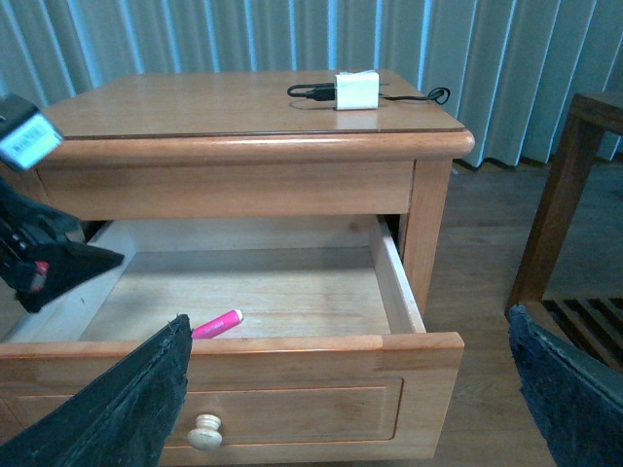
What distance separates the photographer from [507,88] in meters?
1.650

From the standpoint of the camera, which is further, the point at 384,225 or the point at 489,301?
the point at 489,301

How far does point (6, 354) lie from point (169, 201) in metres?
0.193

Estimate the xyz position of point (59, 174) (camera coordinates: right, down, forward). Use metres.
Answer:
(-0.247, -0.062, 0.376)

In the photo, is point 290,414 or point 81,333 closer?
point 290,414

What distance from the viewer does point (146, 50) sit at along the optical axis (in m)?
1.452

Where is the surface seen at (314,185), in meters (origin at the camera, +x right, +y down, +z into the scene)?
(0.003, -0.053, 0.391)

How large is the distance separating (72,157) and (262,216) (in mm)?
185

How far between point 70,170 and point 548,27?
1.754 meters

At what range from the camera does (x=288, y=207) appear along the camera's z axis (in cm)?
40.6

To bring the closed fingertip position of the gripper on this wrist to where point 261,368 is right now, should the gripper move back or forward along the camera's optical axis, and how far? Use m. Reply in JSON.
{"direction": "forward", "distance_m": 0.158}

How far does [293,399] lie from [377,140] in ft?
0.764

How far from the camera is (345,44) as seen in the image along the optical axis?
1.491 meters

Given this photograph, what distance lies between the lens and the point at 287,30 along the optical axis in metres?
1.456

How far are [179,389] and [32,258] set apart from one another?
0.226 meters

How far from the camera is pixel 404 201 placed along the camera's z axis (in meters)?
0.405

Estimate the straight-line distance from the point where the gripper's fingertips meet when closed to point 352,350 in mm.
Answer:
160

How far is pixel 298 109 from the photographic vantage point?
438mm

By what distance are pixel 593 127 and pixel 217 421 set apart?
739 millimetres

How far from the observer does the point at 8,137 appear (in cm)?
22.9

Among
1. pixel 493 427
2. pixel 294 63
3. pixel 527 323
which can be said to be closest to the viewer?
pixel 527 323

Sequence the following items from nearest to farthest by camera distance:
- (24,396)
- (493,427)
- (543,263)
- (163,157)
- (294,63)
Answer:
(24,396)
(163,157)
(493,427)
(543,263)
(294,63)

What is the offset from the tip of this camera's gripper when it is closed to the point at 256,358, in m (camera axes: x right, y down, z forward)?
(-0.044, 0.056, 0.153)

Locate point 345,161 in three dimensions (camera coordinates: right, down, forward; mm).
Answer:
(32, -74, 375)

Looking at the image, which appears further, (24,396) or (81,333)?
(81,333)

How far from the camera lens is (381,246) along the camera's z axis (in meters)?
0.444

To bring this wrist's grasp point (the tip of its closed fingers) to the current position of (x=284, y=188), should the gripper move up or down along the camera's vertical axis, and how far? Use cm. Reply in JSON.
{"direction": "up", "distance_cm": 7.3}
